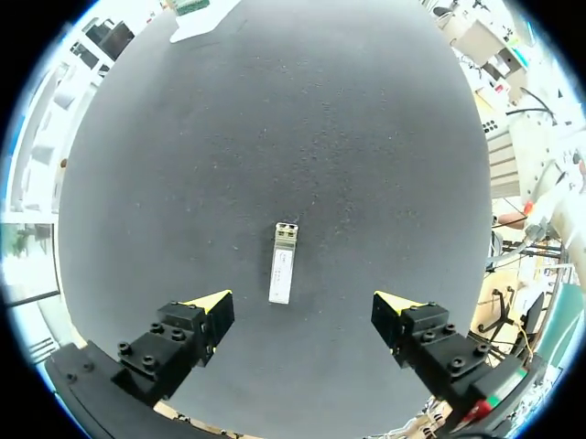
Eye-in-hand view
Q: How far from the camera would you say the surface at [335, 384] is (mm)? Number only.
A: 126
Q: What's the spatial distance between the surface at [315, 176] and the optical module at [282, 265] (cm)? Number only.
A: 6.6
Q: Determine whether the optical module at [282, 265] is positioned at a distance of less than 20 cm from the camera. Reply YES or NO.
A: YES
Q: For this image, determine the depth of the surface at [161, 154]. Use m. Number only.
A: 0.131
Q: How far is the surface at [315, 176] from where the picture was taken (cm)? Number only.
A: 13.4
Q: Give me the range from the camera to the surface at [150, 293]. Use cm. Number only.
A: 12.6
